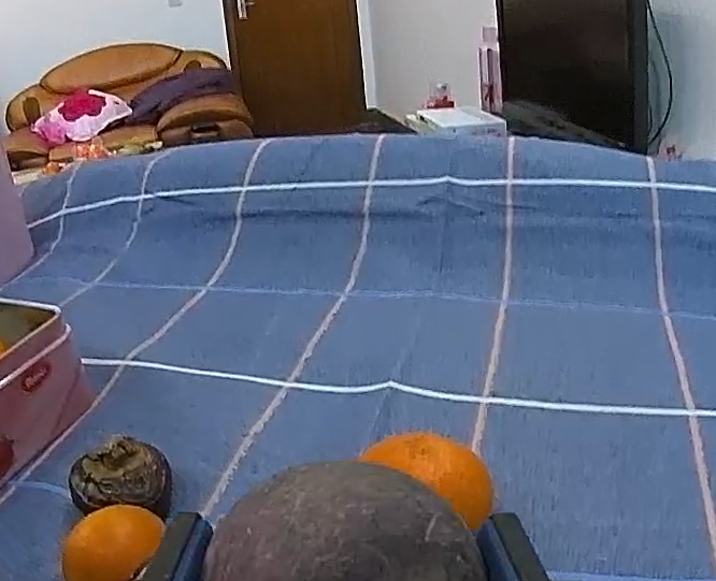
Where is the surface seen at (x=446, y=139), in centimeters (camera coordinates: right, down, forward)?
(5.9, -10.1, 42.8)

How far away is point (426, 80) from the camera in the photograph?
11.029ft

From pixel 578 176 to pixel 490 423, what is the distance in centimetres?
19.2

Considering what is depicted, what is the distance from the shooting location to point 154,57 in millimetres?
3649

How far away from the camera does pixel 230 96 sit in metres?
3.404

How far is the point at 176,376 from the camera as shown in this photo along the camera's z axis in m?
0.304

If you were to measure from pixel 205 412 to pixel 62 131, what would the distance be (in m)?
3.319

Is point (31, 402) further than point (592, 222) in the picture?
No

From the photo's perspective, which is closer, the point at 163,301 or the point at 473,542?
the point at 473,542

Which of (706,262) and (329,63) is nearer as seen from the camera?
(706,262)

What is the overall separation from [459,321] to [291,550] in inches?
9.77

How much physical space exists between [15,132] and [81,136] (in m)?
0.708

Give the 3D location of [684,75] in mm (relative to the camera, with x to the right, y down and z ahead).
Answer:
(808, -551, 1444)

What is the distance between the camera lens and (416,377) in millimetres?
288

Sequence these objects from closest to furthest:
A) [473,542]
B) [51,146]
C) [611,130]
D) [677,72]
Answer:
[473,542] → [677,72] → [611,130] → [51,146]

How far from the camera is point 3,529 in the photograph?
0.214 metres

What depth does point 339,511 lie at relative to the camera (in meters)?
0.094

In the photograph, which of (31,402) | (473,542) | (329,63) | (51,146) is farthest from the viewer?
(329,63)

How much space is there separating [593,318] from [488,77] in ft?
7.150

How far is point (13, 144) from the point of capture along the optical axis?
3.129m

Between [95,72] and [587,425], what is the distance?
3888 millimetres

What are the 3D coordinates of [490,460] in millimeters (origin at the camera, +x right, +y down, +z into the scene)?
(49, 62, 235)

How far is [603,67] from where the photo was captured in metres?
1.548
